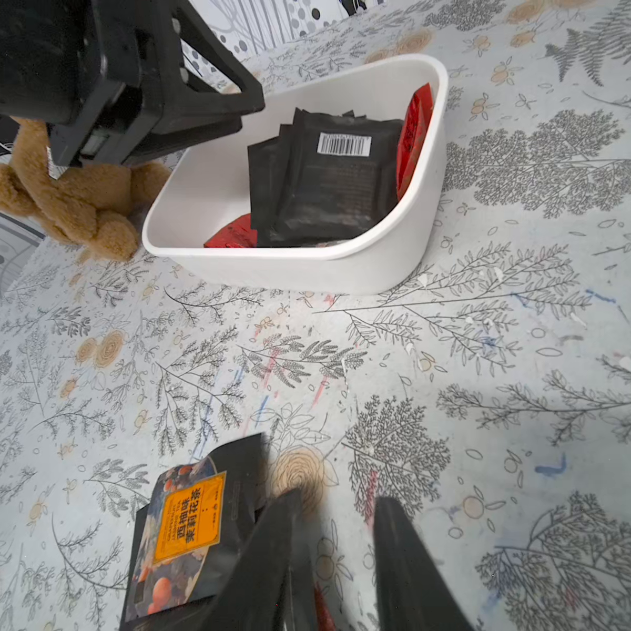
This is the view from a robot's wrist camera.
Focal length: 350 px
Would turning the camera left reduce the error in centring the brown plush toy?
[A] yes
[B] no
A

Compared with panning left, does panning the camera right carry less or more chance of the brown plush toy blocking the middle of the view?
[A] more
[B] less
B

